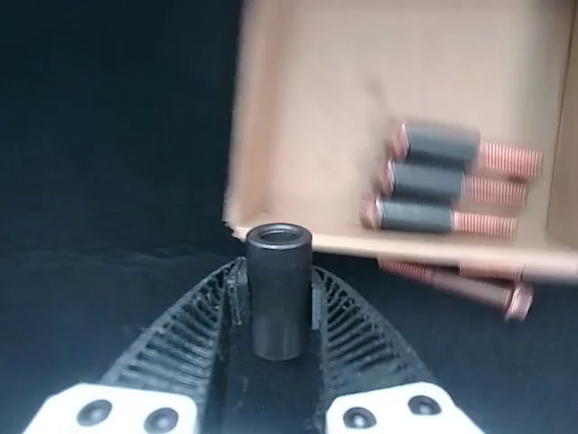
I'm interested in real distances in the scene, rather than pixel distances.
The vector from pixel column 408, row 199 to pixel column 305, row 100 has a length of 79 millimeters.
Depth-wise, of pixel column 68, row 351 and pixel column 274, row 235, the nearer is pixel column 274, row 235.
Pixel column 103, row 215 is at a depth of 282 millimeters.
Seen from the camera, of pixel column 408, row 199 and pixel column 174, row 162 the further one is pixel column 174, row 162.
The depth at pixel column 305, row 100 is 231 millimeters.
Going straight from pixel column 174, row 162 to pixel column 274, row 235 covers 154 millimeters.
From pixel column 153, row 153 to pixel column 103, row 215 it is 58 millimeters.
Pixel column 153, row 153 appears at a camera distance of 266 millimeters.
